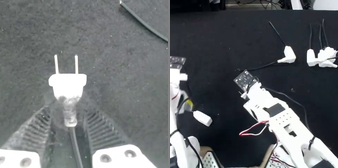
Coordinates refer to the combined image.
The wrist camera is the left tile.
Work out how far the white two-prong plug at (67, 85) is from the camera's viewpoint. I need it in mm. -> 108 mm.
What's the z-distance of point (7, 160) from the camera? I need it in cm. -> 7.1 cm.
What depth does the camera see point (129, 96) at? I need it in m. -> 0.164 m.
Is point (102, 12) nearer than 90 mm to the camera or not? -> No.
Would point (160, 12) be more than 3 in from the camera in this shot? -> Yes.
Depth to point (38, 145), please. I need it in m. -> 0.084 m.
